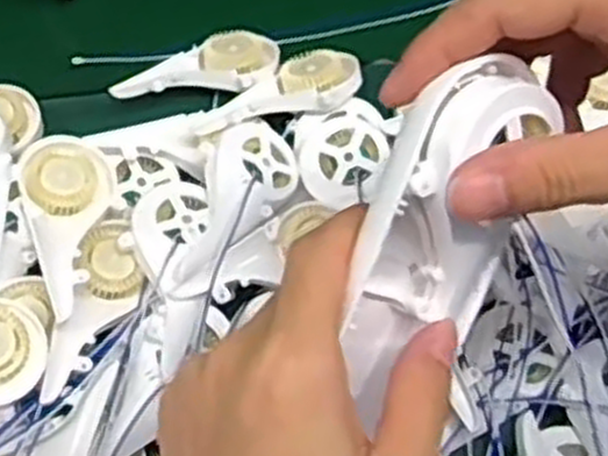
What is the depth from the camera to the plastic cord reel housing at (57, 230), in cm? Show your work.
Edge pixels: (35, 142), (67, 318)
Physical size parallel to the image plane ≈ 8.0 cm
Size in pixels = sqrt((67 - 35)^2 + (318 - 142)^2) = 179 px
Focal length ≈ 920 px
Distance = focal length * physical size / size in pixels = 920 * 8.0 / 179 = 41.1 cm
